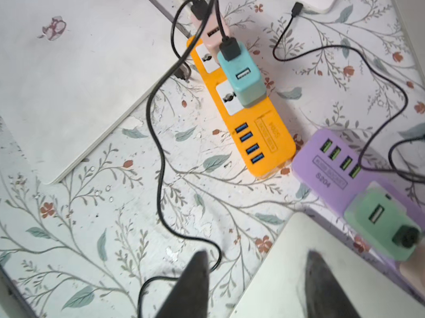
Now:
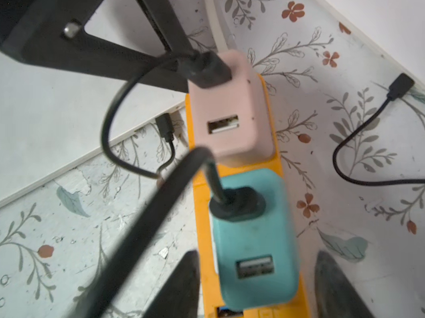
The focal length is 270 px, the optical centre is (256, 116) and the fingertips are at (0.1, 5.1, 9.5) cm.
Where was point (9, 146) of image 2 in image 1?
[83, 114]
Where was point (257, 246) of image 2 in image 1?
[242, 66]
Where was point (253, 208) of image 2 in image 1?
[235, 53]
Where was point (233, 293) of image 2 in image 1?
[236, 84]
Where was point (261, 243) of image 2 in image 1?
[243, 65]
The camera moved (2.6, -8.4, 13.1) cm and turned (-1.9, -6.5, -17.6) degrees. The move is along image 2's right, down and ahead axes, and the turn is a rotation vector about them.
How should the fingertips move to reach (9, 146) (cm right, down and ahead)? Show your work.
Match in image 1: (83, 114)
Lens distortion: small
With the camera's turn undone = (83, 114) rotated by (1.9, 6.5, 17.6) degrees = (132, 61)
Parallax in x = 132 - 9 = 123 px
Pixels from centre = 132 - 256 = -124 px
Depth = (focal length * move right - pixels from centre * move ahead) / parallax = (270 * 2.6 - (-124) * 13.1) / 123 = (702 - (-1624.4)) / 123 = 2326.4 / 123 = 18.9 cm
Right of the camera = (x - centre x) * depth / focal length = (9 - 256) * 18.9 / 270 = -17.3 cm
Down from the camera = (y - centre y) * depth / focal length = (146 - 116) * 18.9 / 270 = 2.1 cm
Offset = (right, down, depth) - fingertips = (-17.3, 2.1, 18.9) - (0.1, 5.1, 9.5) = (-17.4, -3.0, 9.4) cm
Would the fingertips close on that exact spot? no
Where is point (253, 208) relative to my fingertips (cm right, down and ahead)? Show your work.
Match in image 1: (235, 53)
Lens distortion: small, but non-square pixels can throw off triangulation
Depth ~ 9.0 cm
Right of the camera ~ -0.1 cm
Down from the camera ~ 2.9 cm
Offset = (right, down, depth) - fingertips = (-0.1, 2.9, 9.0) - (0.1, 5.1, 9.5) = (-0.2, -2.2, -0.5) cm
Would the fingertips close on that exact spot? no
